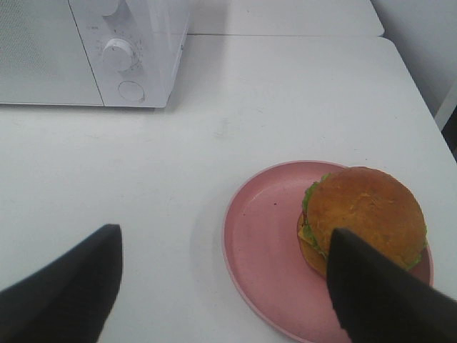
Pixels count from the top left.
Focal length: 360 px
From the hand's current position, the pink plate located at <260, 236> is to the right.
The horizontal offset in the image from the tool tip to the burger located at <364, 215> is 4.5 inches to the right.
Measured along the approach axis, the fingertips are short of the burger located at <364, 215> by 6.0 inches.
